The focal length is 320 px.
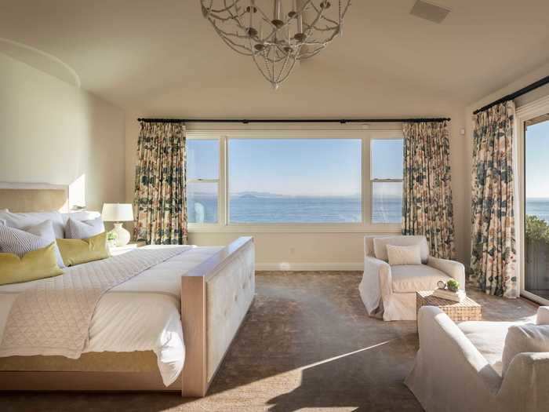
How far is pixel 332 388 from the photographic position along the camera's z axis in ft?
6.63

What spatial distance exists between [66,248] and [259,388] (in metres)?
1.95

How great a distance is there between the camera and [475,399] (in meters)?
1.27

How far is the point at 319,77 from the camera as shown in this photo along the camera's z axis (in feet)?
16.9

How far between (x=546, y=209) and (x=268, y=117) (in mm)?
3849

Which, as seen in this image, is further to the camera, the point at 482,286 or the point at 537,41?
the point at 482,286

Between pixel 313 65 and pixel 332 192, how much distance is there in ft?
7.46

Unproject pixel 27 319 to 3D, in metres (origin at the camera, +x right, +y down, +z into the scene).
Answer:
(-1.39, 0.63, 1.79)

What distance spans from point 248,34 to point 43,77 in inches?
112

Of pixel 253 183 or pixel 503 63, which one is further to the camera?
pixel 253 183

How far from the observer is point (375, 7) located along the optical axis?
10.7ft

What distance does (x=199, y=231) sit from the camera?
17.3 ft

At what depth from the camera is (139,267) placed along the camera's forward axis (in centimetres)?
241

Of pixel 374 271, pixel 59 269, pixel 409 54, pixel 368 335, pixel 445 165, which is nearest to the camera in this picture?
pixel 59 269

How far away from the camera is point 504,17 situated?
290 centimetres

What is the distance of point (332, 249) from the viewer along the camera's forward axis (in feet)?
17.2

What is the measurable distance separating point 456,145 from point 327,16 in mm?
2874

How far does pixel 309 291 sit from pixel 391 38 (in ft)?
10.6

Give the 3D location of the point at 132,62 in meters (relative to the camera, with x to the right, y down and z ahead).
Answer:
(-1.76, -1.77, 3.94)

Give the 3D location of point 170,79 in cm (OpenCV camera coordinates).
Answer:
(-154, -187, 473)

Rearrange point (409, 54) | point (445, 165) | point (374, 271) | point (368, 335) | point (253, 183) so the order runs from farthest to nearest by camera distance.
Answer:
point (253, 183) > point (445, 165) > point (409, 54) > point (374, 271) > point (368, 335)

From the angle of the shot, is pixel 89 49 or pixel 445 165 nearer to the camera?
pixel 89 49

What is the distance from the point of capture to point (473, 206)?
4.46 m
